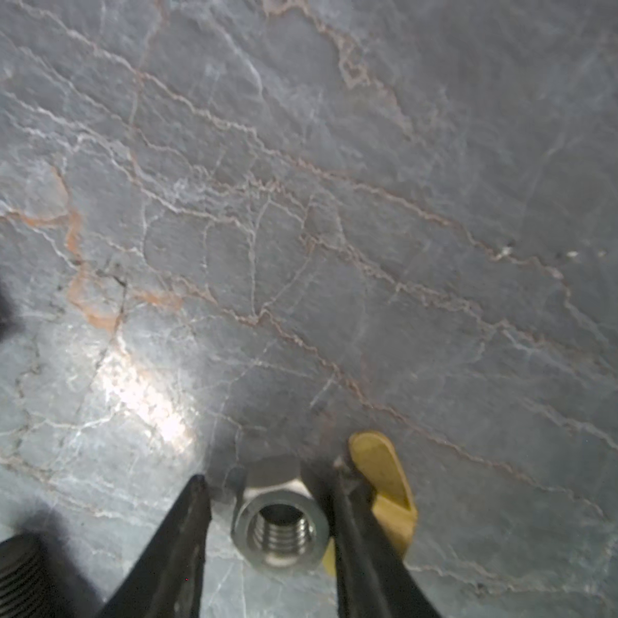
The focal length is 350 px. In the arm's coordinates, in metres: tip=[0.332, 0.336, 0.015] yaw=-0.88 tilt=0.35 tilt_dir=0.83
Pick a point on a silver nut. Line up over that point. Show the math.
Silver nut: pixel (279, 527)
Going straight down, the gripper lands at: (279, 501)
Offset right in the picture ≈ 0.000 m
Offset up in the picture ≈ -0.008 m
Picture right, in the arm's axes = (cos(yaw), sin(yaw)) = (cos(-0.88), sin(-0.88)) = (0.637, -0.771)
Picture up, in the arm's axes = (-sin(yaw), cos(yaw)) = (0.771, 0.637)
Move = offset right * picture right + offset up * picture up = 0.000 * (0.637, -0.771) + (-0.008) * (0.771, 0.637) = (-0.006, -0.005) m
New position = tip + move = (0.332, 0.336) + (-0.006, -0.005) = (0.326, 0.331) m
Distance to move = sqrt((-0.006)^2 + (-0.005)^2) = 0.008 m
Lined up already (within 0.02 m)? 0.008 < 0.02, so yes
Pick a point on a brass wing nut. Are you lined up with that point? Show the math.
Brass wing nut: pixel (384, 481)
Going straight down, the gripper lands at: (279, 501)
Offset right in the picture ≈ 0.027 m
Offset up in the picture ≈ 0.008 m
Picture right, in the arm's axes = (cos(yaw), sin(yaw)) = (cos(-0.88), sin(-0.88)) = (0.637, -0.771)
Picture up, in the arm's axes = (-sin(yaw), cos(yaw)) = (0.771, 0.637)
Move = offset right * picture right + offset up * picture up = 0.027 * (0.637, -0.771) + 0.008 * (0.771, 0.637) = (0.023, -0.016) m
New position = tip + move = (0.332, 0.336) + (0.023, -0.016) = (0.355, 0.320) m
Distance to move = sqrt(0.023^2 + (-0.016)^2) = 0.028 m
Lined up (within 0.02 m)? 0.028 >= 0.02, so no
